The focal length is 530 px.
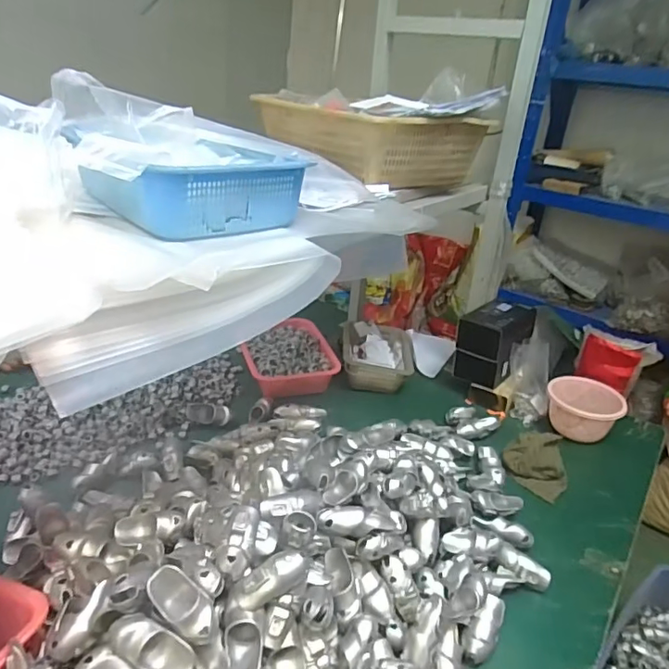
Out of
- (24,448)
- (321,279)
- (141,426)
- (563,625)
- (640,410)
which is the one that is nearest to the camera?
(321,279)

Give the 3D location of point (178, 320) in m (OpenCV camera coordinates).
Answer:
(-0.147, -0.014, 0.503)

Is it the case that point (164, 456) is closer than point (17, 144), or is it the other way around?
point (17, 144)

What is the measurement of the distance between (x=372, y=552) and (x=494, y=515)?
0.277 metres

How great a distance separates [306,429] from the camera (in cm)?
101.7

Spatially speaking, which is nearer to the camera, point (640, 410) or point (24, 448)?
point (24, 448)

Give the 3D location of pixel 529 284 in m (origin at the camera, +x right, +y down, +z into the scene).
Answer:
(0.788, -0.204, 2.158)

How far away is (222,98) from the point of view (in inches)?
90.43

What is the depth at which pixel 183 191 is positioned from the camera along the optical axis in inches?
19.09

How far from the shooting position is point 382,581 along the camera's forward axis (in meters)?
0.675

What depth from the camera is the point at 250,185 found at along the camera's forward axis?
0.520 metres

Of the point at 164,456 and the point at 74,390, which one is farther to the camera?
the point at 164,456

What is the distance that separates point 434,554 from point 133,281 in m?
0.568

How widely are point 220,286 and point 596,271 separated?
2038mm

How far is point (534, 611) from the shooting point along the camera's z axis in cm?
72.6

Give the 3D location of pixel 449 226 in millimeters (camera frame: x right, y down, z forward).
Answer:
(544, -509, 2518)

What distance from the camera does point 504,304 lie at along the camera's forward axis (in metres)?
1.196

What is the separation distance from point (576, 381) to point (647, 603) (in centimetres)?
67.5

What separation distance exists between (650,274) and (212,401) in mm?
1610

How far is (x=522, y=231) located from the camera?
2.131m

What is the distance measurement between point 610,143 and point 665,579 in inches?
59.23

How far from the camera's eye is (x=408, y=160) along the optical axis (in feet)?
2.813

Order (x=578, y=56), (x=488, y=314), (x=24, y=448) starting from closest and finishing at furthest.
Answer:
(x=24, y=448) → (x=488, y=314) → (x=578, y=56)
